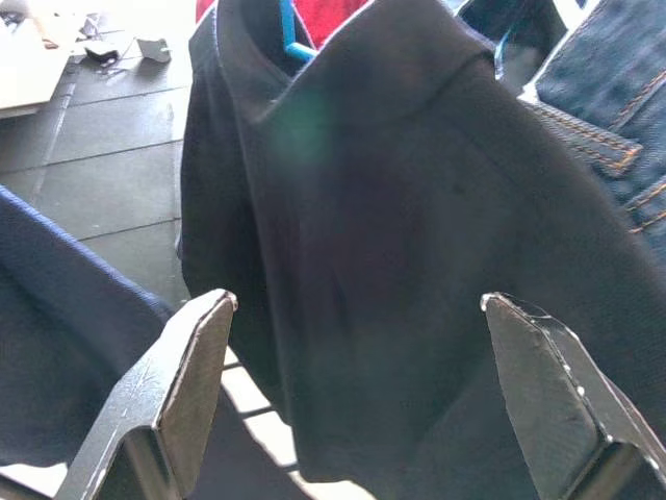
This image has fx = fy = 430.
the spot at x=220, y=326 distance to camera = 0.099 meters
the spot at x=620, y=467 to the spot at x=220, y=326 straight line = 0.080 meters
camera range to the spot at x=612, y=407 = 0.070 meters
